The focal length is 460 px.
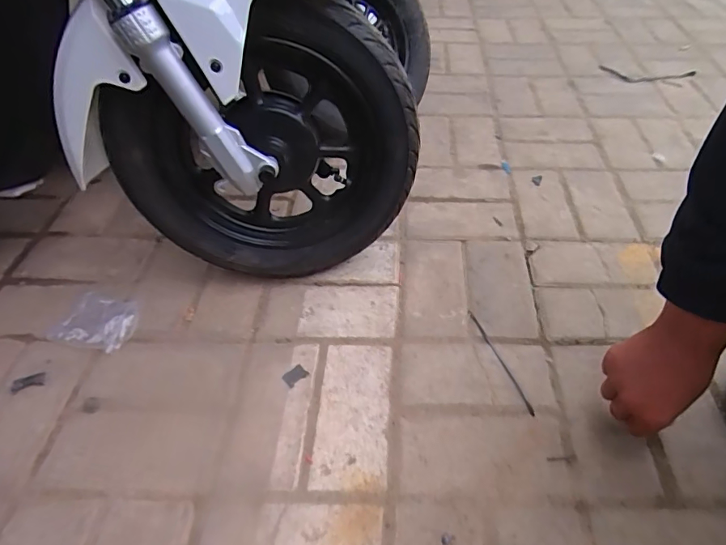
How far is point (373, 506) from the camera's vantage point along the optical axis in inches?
19.27

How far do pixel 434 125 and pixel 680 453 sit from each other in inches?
29.47

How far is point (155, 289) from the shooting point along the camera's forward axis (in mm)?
713

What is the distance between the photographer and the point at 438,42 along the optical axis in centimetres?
129.1

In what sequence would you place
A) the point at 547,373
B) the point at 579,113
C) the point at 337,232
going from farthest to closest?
the point at 579,113, the point at 337,232, the point at 547,373

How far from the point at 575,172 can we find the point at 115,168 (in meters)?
0.76

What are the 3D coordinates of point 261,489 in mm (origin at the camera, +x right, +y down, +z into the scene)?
(-107, 232, 509)

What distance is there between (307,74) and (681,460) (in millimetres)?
617

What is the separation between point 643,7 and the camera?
60.27 inches

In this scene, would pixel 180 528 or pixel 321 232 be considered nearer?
pixel 180 528

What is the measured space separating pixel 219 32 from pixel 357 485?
481mm

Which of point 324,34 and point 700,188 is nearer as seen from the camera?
point 700,188

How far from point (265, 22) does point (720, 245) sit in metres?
0.50

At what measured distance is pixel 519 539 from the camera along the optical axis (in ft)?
1.48

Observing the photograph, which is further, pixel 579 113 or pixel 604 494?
pixel 579 113

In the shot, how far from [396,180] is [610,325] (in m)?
0.36

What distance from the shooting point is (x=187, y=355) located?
2.075ft

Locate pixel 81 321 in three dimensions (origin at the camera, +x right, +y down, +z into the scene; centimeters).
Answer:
(-37.1, 6.5, 65.6)

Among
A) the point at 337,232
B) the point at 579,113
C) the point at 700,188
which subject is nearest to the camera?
the point at 700,188

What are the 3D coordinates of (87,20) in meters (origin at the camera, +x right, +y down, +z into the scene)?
(-0.256, -0.237, 0.461)

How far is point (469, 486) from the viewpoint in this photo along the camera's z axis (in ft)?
1.61

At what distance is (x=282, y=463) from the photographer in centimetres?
52.7

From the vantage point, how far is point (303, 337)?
2.105ft
